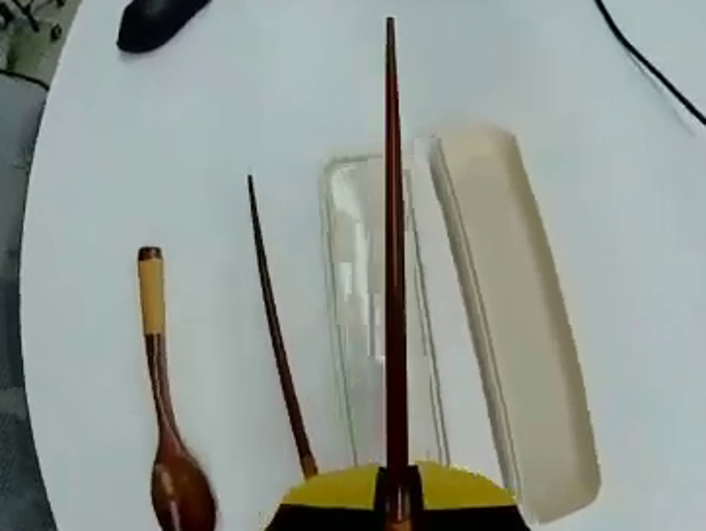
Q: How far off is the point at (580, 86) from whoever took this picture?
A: Its depth is about 0.299 m.
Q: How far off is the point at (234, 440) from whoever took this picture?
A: Its depth is about 0.216 m.
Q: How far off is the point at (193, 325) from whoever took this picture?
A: Its depth is about 0.236 m.
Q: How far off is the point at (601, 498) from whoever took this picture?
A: Its depth is about 0.202 m.
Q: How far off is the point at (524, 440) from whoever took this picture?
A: Its depth is about 0.211 m.
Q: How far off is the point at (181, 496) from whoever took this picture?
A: Its depth is about 0.192 m.
